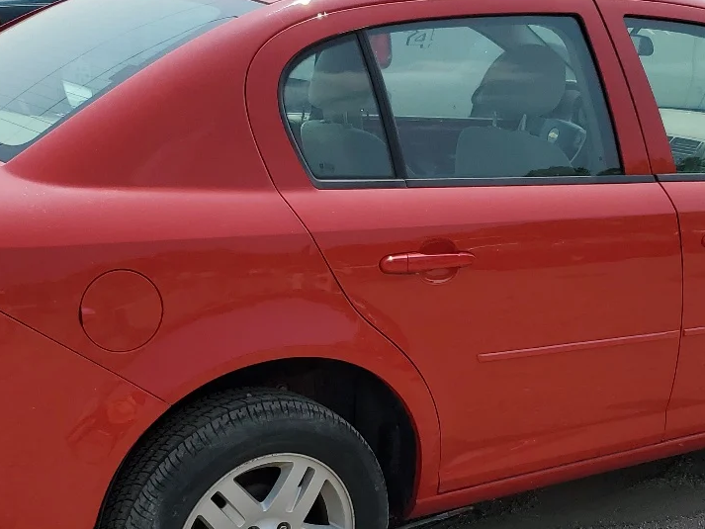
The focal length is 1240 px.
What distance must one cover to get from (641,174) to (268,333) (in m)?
1.22

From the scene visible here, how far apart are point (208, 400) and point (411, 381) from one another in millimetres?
513

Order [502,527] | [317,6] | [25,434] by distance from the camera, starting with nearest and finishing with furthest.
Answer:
[25,434], [317,6], [502,527]

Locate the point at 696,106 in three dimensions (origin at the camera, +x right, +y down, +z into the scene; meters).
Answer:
(1.00, -0.46, 3.60)

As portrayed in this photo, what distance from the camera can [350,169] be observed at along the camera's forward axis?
2.91 meters

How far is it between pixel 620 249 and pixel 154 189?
1251mm

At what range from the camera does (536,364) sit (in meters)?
3.14

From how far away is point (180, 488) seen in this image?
2.63 metres

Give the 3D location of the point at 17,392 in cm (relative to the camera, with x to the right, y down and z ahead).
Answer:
(-67, 25, 248)

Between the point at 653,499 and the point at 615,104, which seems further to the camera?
the point at 653,499

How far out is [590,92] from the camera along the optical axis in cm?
335

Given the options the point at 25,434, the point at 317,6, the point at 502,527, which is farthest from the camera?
the point at 502,527

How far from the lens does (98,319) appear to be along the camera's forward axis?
8.30 feet

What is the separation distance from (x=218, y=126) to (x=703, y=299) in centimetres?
147

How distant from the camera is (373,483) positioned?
2.91m

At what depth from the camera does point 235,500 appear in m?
2.74

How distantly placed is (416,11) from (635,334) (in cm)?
103

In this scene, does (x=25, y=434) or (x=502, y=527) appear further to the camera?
(x=502, y=527)

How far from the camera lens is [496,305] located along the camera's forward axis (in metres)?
3.03

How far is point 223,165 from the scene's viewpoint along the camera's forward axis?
9.02 feet

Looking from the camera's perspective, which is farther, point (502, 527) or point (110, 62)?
point (502, 527)

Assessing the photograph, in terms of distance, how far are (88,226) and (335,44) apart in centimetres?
79

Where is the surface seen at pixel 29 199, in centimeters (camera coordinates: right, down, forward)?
(-66, -13, 256)
